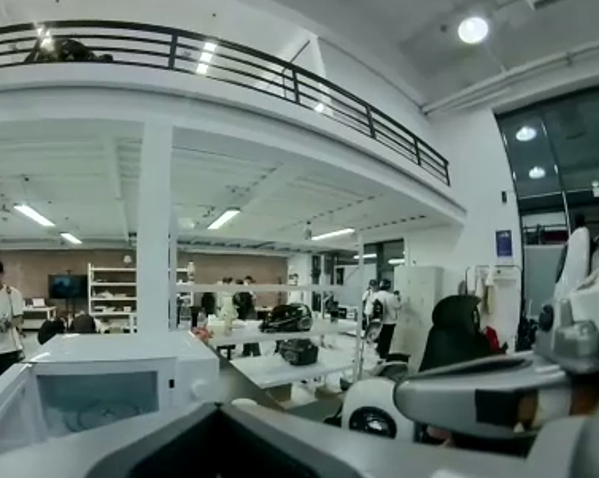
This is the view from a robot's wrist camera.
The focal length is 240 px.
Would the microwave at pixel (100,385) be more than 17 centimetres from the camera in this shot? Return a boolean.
True
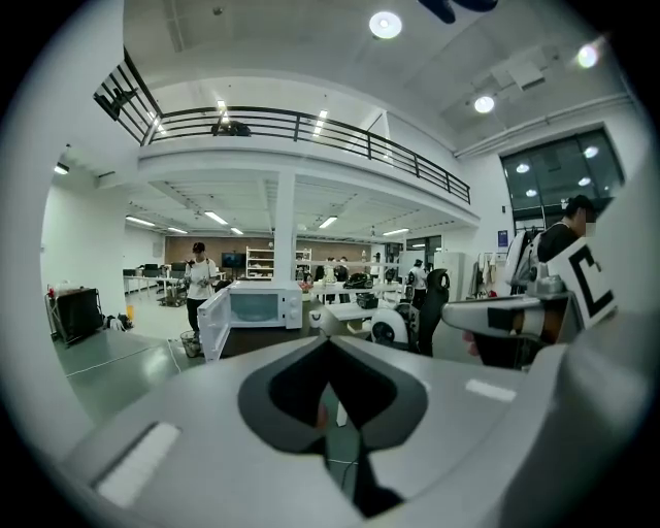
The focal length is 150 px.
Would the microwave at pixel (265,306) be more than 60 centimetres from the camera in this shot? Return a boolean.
True
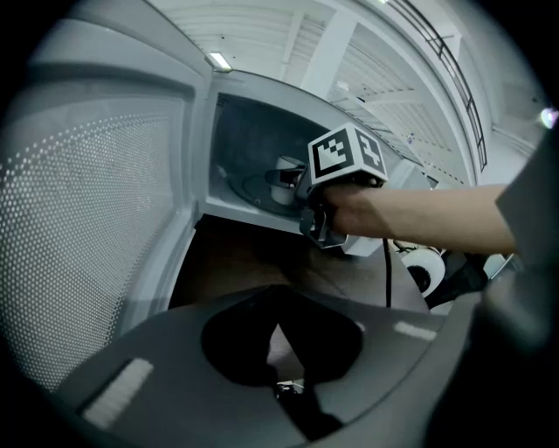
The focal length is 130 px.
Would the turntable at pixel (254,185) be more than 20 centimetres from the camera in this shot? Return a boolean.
True
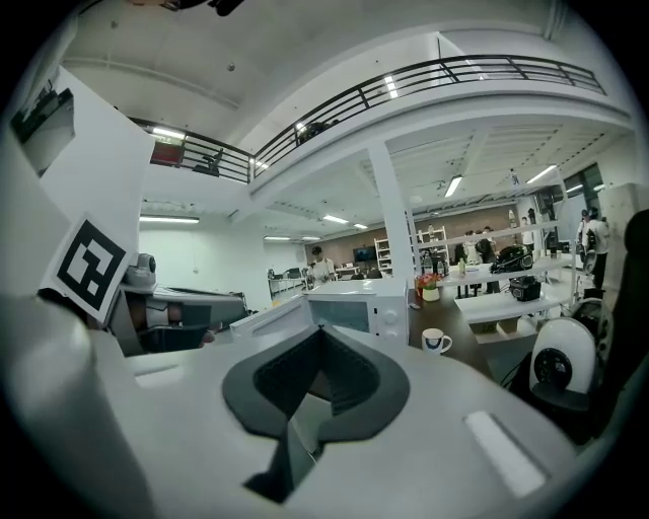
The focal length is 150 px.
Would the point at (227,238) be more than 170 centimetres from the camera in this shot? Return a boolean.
True
